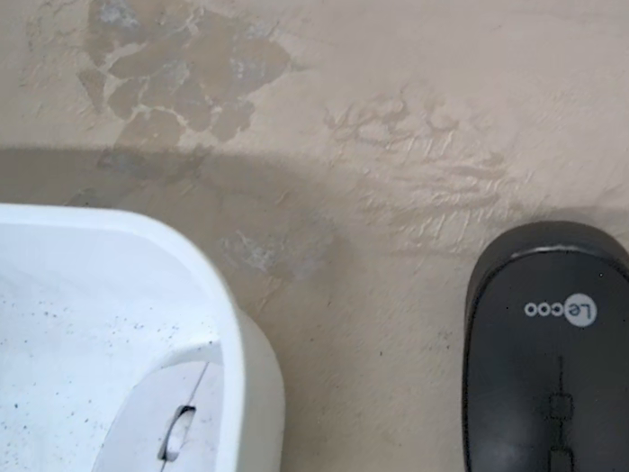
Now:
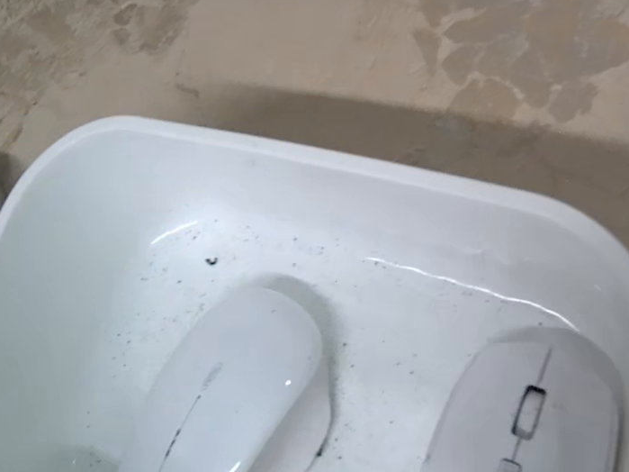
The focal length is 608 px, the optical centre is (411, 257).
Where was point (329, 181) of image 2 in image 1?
out of view
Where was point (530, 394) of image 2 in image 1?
[182, 414]
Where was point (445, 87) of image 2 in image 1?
[112, 124]
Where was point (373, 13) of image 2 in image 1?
[39, 59]
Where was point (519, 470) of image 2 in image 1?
out of view
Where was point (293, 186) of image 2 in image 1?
out of view
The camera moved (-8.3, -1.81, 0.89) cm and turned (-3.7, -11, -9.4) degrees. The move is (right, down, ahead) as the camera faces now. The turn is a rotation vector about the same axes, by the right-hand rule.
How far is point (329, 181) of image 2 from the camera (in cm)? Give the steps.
Match in image 1: out of view, so can't triangulate
Depth by eye ≈ 21.2 cm
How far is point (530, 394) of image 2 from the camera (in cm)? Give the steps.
Match in image 1: (182, 414)
Lens distortion: small, but non-square pixels can throw off triangulation
Depth by eye ≈ 20.7 cm
